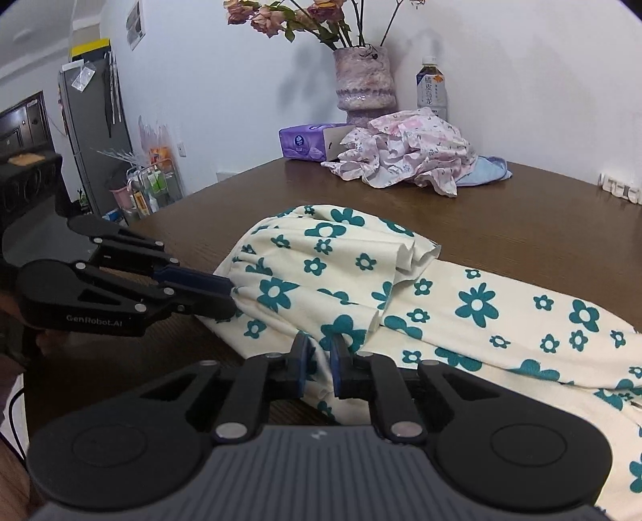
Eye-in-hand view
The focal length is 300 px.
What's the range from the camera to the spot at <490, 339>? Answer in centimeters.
15.5
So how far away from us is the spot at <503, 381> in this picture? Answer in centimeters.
13.1
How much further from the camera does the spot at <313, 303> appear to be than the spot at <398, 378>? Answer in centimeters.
9.1
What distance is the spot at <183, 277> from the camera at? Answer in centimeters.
19.9
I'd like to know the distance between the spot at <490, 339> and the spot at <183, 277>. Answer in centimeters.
20.8
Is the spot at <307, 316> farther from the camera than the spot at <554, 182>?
no
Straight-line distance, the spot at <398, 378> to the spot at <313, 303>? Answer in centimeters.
9.6
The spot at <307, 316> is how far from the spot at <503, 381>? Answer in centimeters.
11.8
